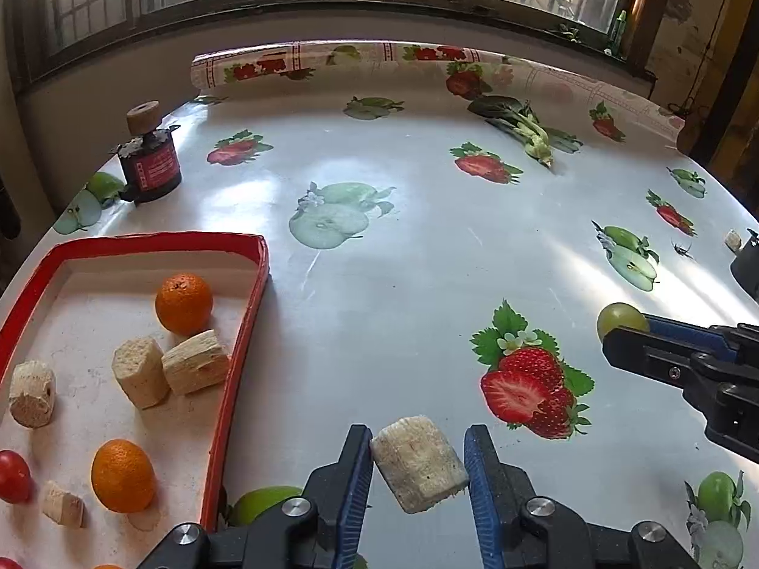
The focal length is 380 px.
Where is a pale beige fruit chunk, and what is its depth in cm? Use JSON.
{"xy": [419, 464], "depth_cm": 10.3}
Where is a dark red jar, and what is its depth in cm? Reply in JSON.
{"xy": [151, 165], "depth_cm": 25.2}
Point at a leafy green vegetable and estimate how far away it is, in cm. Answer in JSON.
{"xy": [524, 123], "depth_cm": 41.7}
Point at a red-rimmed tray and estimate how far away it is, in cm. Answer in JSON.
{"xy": [241, 330], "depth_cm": 17.2}
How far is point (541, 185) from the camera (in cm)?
35.7
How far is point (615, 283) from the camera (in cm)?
27.9
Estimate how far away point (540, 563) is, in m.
0.061
